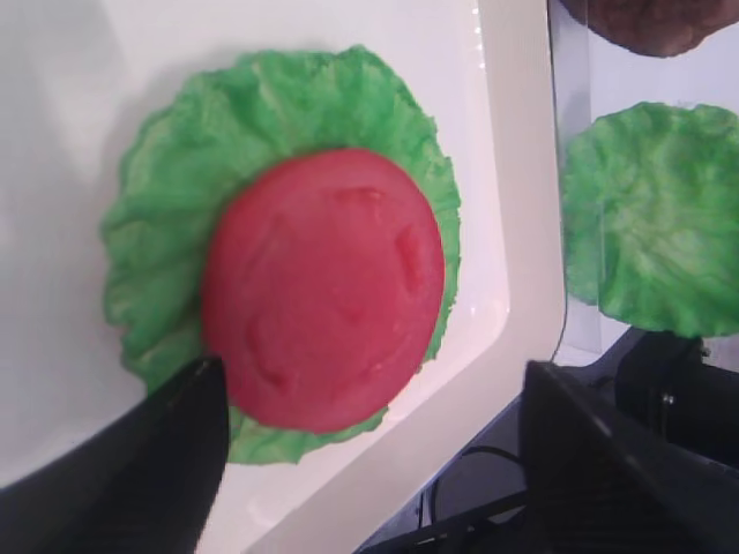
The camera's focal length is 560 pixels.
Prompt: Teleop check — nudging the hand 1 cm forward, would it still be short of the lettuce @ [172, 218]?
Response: yes

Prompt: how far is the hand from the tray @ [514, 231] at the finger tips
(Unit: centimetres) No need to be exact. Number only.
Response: 16

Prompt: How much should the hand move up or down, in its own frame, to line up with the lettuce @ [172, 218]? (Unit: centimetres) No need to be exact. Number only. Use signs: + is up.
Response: 3

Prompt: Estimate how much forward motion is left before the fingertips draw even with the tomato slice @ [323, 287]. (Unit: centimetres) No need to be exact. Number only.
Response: 3

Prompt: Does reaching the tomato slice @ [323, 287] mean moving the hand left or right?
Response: left

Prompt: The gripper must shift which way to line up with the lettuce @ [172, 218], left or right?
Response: left

